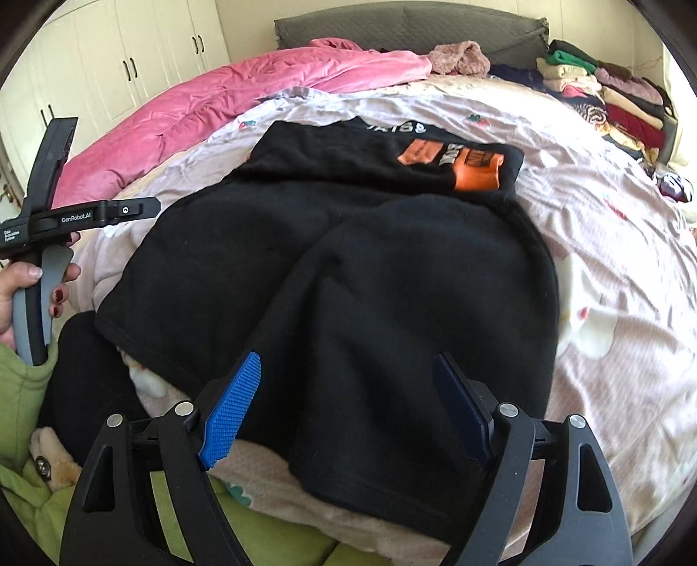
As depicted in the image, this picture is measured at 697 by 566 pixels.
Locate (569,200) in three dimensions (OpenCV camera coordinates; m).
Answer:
(0.272, -0.104, 0.228)

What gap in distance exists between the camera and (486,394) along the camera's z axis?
0.077 metres

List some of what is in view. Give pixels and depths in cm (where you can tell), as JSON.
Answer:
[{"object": "orange printed cuff", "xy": [474, 172], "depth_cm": 24.2}, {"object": "grey headboard", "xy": [392, 26]}]

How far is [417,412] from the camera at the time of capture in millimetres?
128

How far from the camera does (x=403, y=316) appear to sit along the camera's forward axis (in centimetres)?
16.1

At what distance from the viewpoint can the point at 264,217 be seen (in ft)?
0.768

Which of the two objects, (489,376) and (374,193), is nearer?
(489,376)

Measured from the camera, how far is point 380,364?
145 mm

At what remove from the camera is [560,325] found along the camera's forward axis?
0.438ft

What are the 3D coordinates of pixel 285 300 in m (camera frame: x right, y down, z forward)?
(-0.039, 0.010, 0.170)

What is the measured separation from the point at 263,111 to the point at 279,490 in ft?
2.860

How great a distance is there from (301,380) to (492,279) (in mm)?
141

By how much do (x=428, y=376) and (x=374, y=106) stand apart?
0.542 meters

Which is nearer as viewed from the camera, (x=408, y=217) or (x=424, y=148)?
(x=408, y=217)

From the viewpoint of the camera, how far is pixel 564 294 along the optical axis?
0.466 feet

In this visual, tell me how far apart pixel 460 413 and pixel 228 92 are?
1.050 meters

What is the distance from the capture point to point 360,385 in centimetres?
13.8

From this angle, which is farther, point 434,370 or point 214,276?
point 214,276
